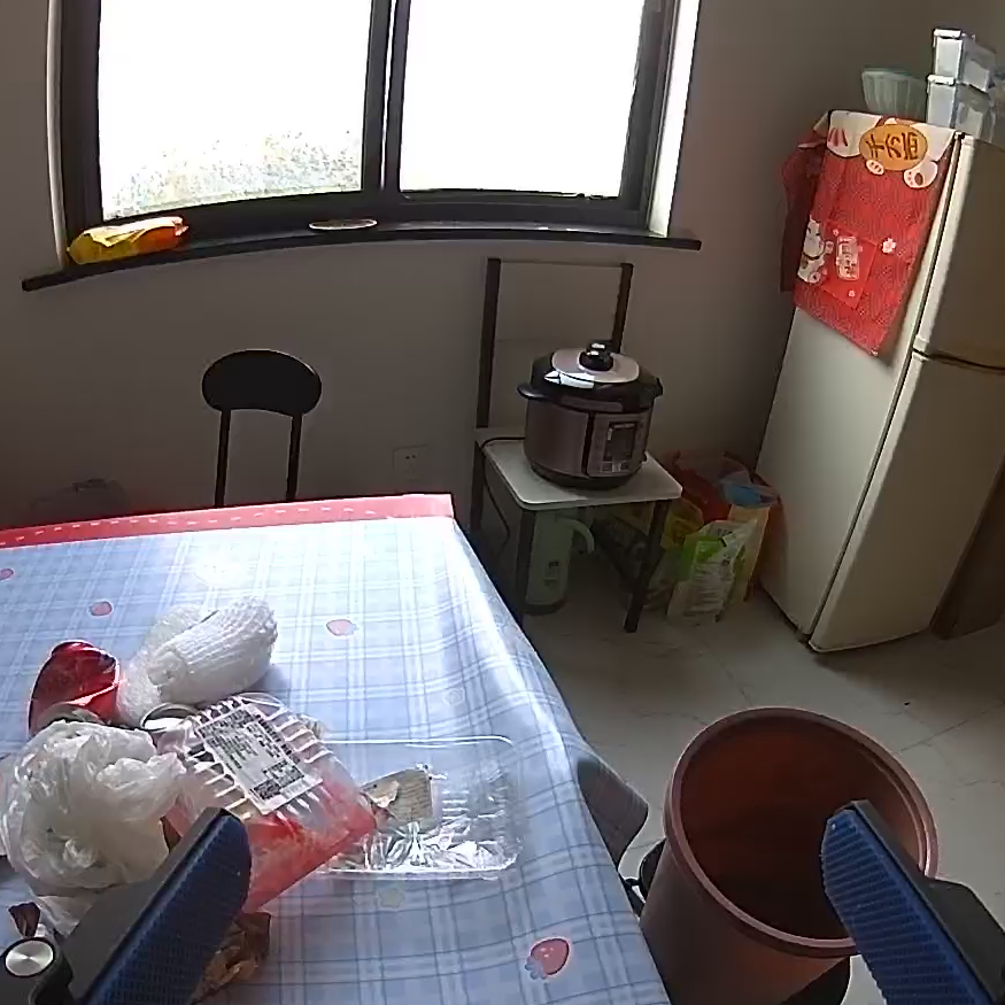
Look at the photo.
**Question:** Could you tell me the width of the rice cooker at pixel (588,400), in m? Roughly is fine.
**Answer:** Approximately 0.27 meters.

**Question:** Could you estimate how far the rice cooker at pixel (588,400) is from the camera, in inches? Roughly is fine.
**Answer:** 54 inches.

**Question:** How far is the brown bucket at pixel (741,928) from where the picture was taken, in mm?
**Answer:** It's 480 millimeters away.

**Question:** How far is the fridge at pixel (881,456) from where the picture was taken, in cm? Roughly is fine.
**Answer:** 145 centimeters, roughly.

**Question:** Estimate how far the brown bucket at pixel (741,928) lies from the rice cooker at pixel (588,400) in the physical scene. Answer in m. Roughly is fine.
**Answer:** Close to 1.10 meters.

